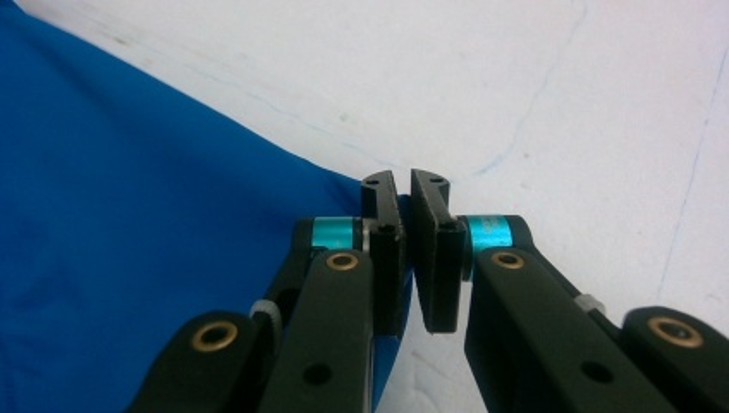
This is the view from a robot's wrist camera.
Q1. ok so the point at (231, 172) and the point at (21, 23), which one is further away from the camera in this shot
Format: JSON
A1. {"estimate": "point at (21, 23)"}

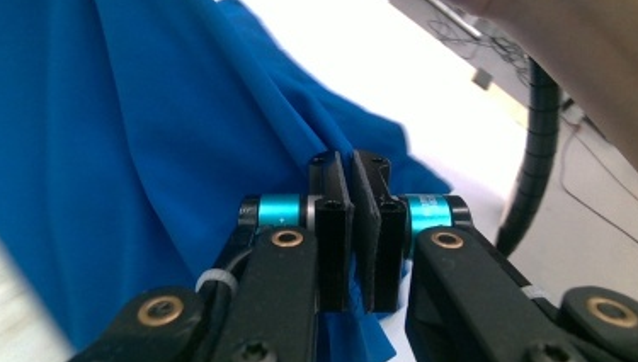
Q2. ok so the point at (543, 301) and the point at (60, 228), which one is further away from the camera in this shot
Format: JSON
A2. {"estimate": "point at (60, 228)"}

